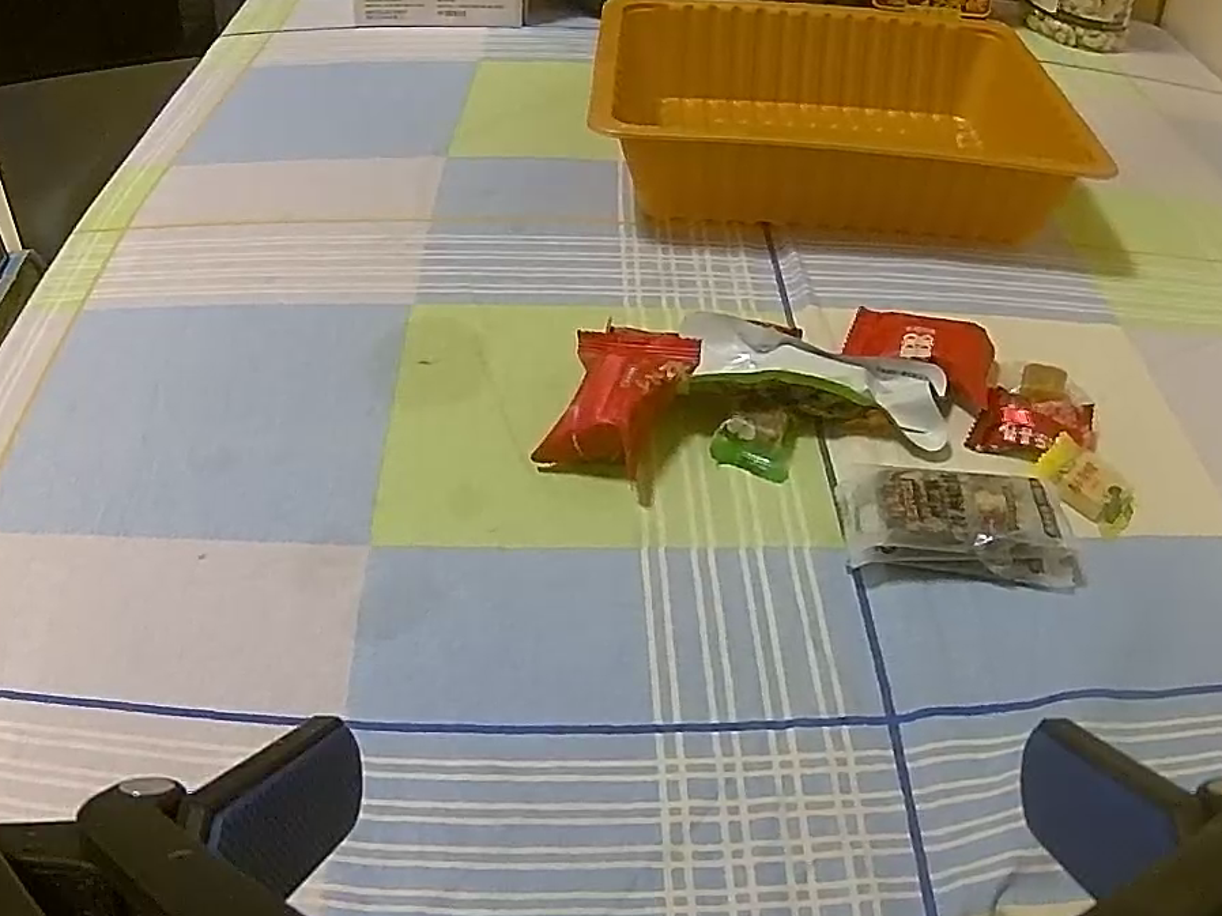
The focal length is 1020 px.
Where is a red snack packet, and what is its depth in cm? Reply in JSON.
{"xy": [958, 346], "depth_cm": 42.9}
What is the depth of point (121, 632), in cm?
31.3
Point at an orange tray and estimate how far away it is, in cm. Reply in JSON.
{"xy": [731, 150], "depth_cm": 47.8}
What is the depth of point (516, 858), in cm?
27.7
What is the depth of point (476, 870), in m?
0.27
